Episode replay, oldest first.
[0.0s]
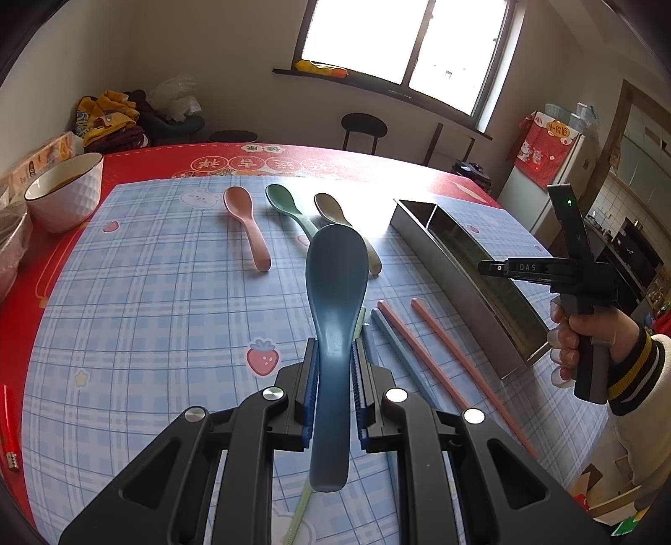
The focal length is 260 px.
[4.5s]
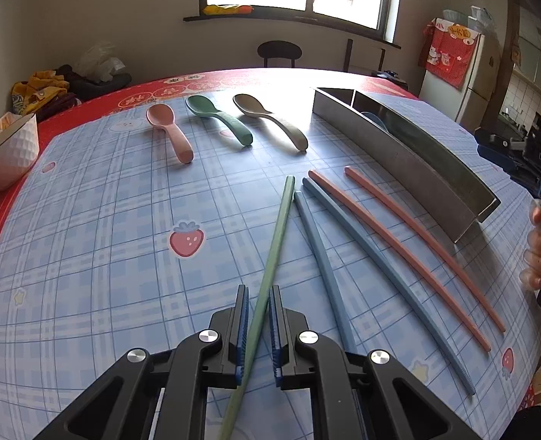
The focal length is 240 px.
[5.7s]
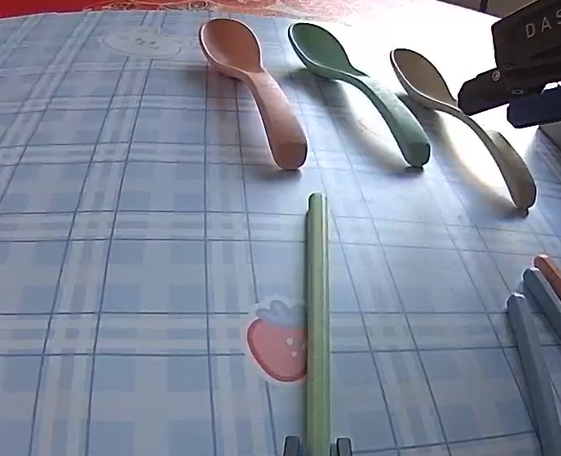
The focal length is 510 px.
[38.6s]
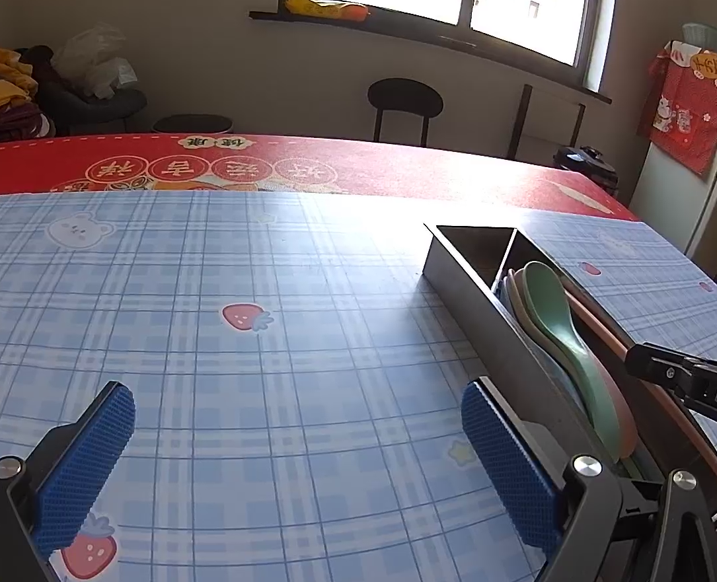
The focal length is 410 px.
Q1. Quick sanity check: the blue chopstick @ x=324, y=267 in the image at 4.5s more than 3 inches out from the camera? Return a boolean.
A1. true

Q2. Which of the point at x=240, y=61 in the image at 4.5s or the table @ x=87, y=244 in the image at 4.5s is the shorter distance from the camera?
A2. table @ x=87, y=244 in the image at 4.5s

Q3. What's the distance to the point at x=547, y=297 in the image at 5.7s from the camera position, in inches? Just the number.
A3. 7.2

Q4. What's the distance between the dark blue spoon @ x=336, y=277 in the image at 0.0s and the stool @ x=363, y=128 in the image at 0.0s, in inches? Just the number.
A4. 51.1

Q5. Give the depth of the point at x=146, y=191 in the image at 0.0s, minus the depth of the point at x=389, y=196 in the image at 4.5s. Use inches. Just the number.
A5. 3.9

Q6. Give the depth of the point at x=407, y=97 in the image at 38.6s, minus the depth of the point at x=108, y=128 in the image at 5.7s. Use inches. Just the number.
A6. 37.2

